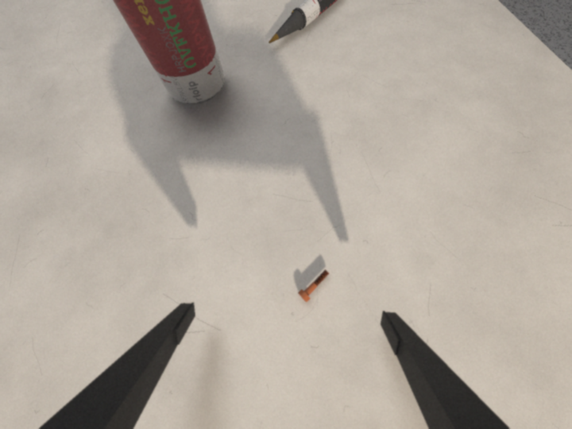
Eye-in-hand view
### So which is further, the marker at (302, 17) or the spot at (37, 404)?
the marker at (302, 17)

### What's the camera's distance to the bolt at (312, 286)? No need to be exact.
The camera is 0.14 m from the bolt at (312, 286).

### What's farther from the viewpoint: the spot at (234, 141) or the spot at (203, 300)?
It's the spot at (234, 141).

### Which object lies further away from the lens, the spot at (94, 171) or the spot at (515, 290)?
I'd go with the spot at (94, 171).

